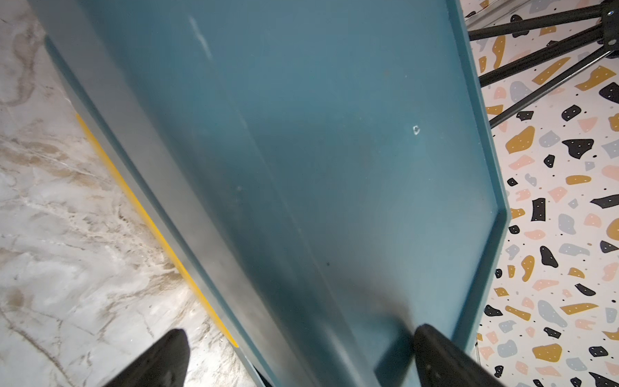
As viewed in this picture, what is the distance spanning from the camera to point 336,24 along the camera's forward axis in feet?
0.26

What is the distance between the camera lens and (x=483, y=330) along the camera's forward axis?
689mm

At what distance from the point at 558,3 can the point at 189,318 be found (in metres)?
0.84

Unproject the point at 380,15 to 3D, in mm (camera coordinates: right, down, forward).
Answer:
(28, -67, 98)

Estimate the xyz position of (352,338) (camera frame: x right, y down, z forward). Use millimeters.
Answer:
(13, 41, 69)

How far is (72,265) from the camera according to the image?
18.3 cm

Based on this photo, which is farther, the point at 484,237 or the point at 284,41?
the point at 484,237

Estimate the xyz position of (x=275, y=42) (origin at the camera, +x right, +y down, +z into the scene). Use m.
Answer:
(-0.009, -0.037, 0.064)

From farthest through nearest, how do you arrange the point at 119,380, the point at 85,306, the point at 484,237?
1. the point at 85,306
2. the point at 484,237
3. the point at 119,380

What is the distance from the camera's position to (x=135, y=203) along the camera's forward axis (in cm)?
21.2

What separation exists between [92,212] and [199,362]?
173mm

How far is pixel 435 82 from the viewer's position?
129 millimetres

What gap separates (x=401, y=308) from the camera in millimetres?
93

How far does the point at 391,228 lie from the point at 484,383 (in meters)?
0.05

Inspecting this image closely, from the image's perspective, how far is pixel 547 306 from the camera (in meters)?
0.59

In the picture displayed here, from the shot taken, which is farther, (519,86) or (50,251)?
(519,86)

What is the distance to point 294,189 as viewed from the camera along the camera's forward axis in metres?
0.06

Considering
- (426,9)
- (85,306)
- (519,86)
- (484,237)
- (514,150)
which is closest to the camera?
(426,9)

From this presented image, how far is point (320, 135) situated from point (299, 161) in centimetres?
1.2

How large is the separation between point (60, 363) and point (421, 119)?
306 mm

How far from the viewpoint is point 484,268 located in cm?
14.9

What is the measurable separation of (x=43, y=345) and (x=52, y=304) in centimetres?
2.9

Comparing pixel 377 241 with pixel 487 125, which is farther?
pixel 487 125
